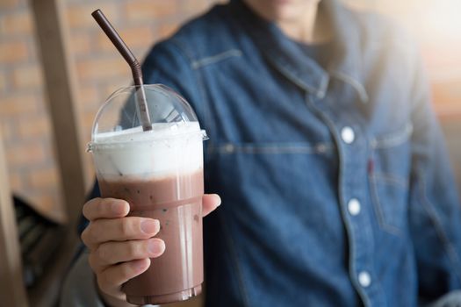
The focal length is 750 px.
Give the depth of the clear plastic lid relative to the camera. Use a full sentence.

The z-distance from the camera to the clear plastic lid is 650mm.

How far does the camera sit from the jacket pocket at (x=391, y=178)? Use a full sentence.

The distance from the camera to the jacket pocket at (x=391, y=178) comes out to 946mm.

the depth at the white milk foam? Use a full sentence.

The distance between the lens and the white milk foam is 611mm.

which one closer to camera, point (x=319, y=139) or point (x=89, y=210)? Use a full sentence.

Depth-wise, of point (x=319, y=139) and point (x=89, y=210), the nearer is point (x=89, y=210).

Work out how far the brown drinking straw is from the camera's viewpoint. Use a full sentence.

Measured from the camera, the brown drinking straw is 626mm away.

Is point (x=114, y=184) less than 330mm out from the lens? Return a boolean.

False

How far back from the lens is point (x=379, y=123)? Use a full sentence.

The range from the camera to point (x=379, y=123) is 939mm.

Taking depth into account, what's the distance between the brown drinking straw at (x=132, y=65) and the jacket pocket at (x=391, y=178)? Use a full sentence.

In the real scene, the brown drinking straw at (x=132, y=65) and the jacket pocket at (x=391, y=178) are separated by 442mm, point to point.

